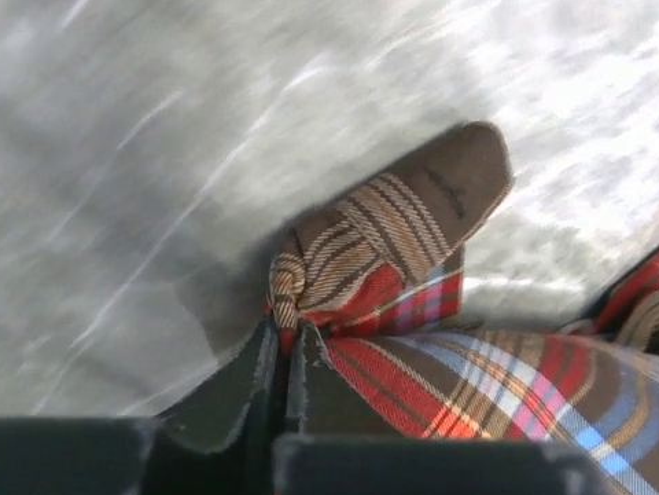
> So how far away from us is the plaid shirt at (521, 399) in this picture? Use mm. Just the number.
165
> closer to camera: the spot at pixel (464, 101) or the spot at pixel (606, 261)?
spot at pixel (464, 101)
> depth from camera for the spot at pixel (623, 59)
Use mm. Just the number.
190
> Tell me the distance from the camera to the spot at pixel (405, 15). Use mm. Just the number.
139
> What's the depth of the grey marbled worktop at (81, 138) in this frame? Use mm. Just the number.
115
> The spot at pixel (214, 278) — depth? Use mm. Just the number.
150
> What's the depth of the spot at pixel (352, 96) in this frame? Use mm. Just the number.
143
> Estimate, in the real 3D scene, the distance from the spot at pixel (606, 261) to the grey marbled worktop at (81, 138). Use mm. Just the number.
232
